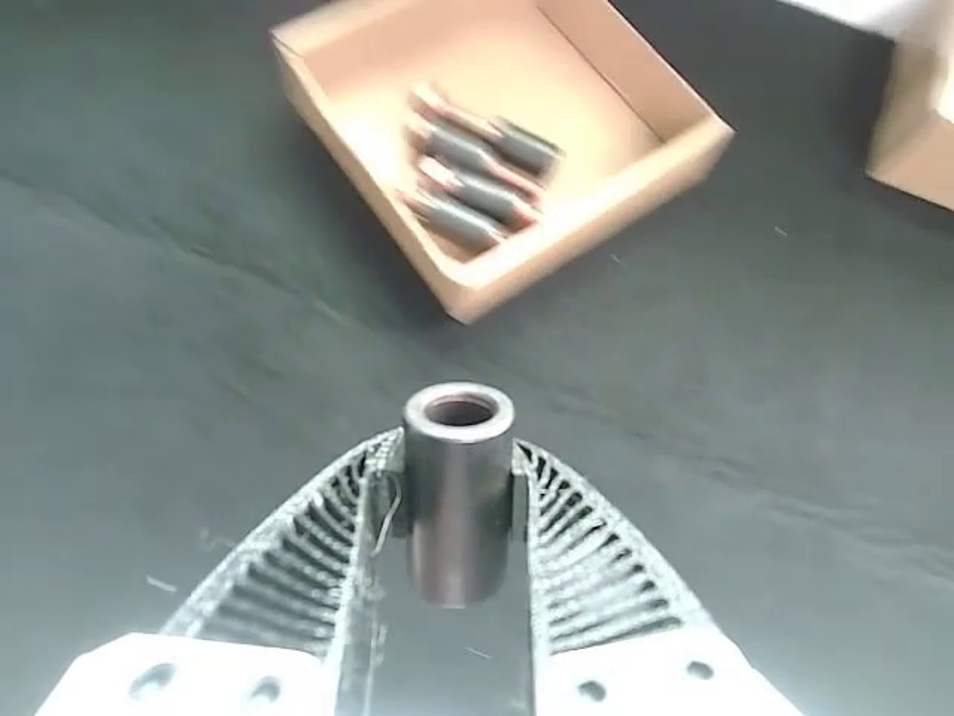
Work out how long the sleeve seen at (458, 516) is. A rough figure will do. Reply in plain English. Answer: Somewhere around 4 cm.
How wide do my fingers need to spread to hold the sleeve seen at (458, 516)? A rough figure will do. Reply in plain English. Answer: It measures about 2 cm.
